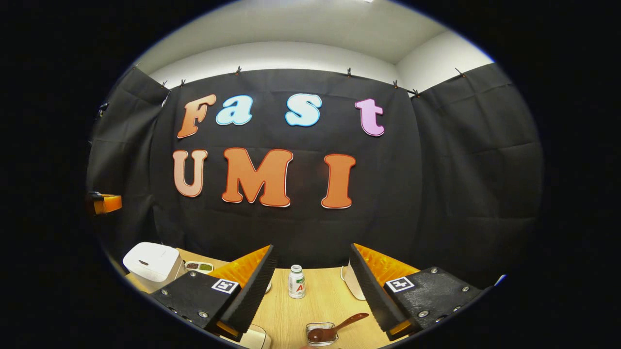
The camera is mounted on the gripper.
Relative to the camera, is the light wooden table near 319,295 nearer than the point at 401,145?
Yes
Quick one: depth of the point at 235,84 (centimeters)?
70.7 centimeters
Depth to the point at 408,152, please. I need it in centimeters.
83.3 centimeters
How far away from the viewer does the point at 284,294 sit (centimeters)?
43.8 centimeters
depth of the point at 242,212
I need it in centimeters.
71.0 centimeters
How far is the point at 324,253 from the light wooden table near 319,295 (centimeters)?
31.1 centimeters
